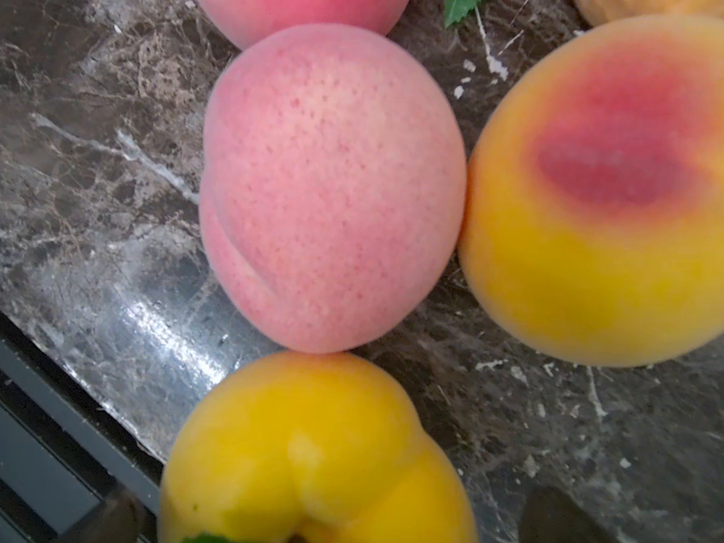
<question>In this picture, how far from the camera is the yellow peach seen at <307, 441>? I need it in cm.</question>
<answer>roughly 9 centimetres</answer>
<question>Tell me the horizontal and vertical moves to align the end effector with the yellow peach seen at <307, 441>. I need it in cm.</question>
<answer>1 centimetre left, 2 centimetres up</answer>
